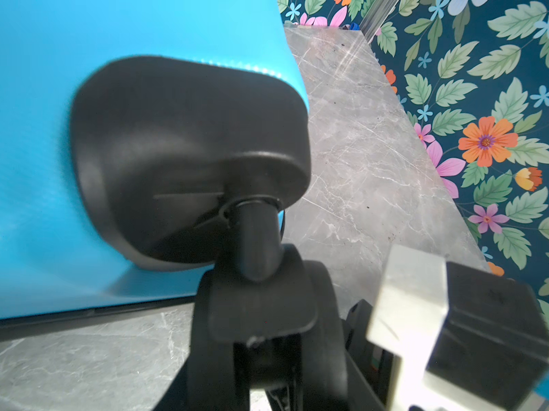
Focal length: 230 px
Which is the more faraway one, pixel (x=389, y=201) or pixel (x=415, y=58)?
=> pixel (x=415, y=58)
Report the point-to-point distance between pixel (x=496, y=367) and pixel (x=398, y=165). Use centimetres. Number only.
=> 44.3
Quick one: depth of pixel (x=496, y=367) (centimetres)? Number only.
=> 6.9
